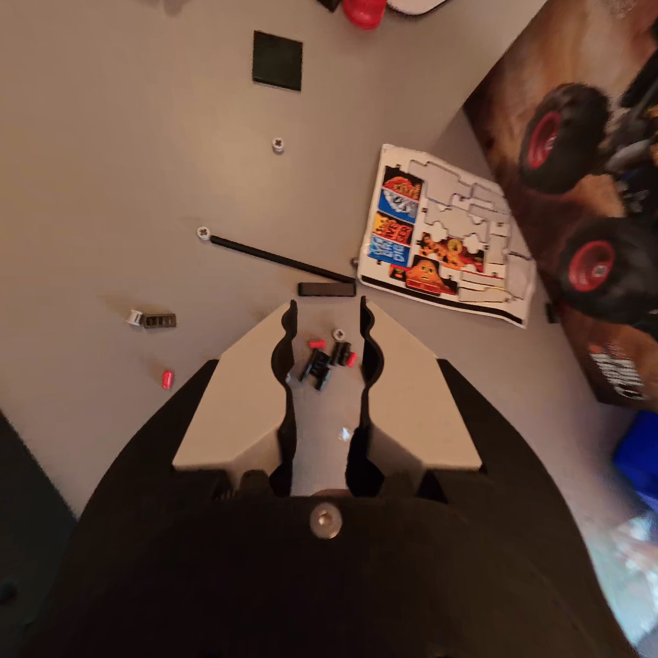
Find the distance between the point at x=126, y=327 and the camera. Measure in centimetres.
16.3 centimetres.

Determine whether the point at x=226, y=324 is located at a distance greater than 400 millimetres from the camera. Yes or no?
No.

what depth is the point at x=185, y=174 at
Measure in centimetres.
17.2 centimetres.

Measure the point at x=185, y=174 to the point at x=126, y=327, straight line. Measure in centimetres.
10.1 centimetres.

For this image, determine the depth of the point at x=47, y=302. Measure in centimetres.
15.5 centimetres.

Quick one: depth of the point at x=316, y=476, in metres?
0.182 metres.

